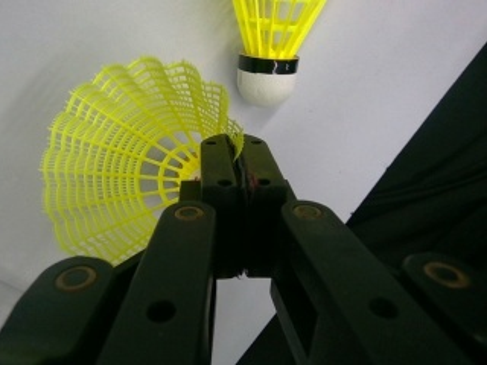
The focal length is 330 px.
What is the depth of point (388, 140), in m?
0.206
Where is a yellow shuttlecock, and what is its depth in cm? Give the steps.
Location: (136, 122)
Endpoints: (53, 224), (199, 78)
Size in pixels = sqrt((199 - 53)^2 + (224 - 78)^2) = 206 px
Real size ≈ 8.7 cm
Distance = focal length * real size / size in pixels = 330 * 8.7 / 206 = 13.9 cm
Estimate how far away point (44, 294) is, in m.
0.057
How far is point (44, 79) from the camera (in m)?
0.133
